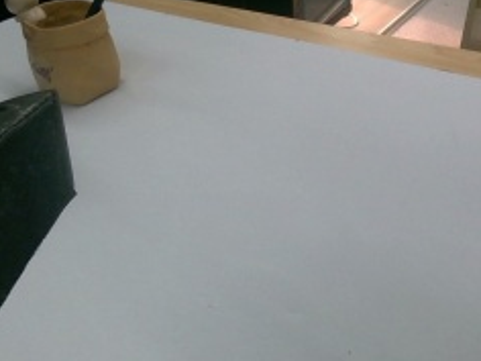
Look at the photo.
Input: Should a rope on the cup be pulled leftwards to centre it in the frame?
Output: no
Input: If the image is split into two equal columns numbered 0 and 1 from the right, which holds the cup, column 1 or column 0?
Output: column 1
